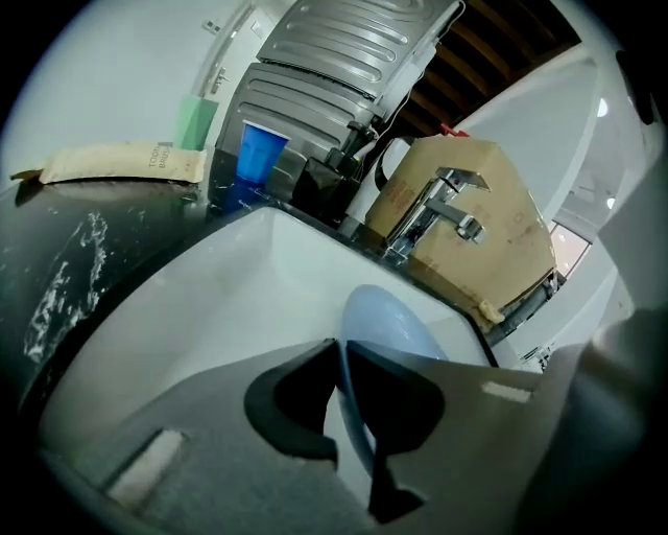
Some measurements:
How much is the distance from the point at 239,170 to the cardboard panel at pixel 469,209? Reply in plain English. 41.9 centimetres or so.
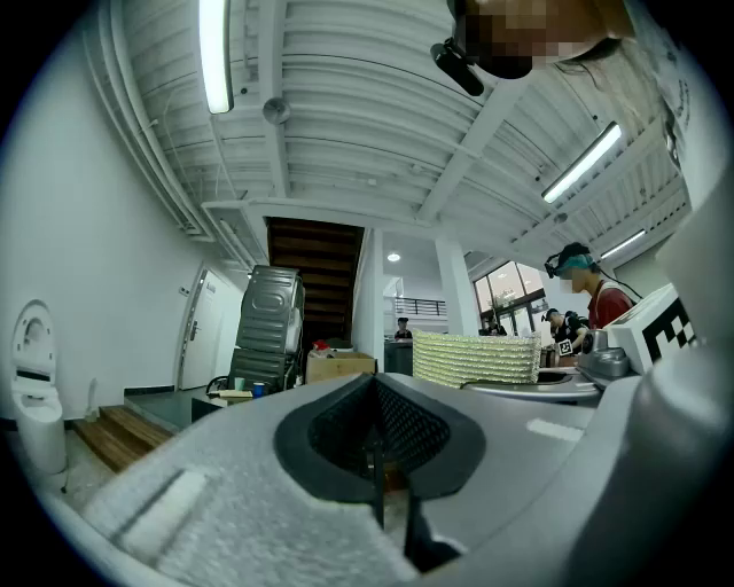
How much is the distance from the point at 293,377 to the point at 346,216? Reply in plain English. 180.8 centimetres or so.
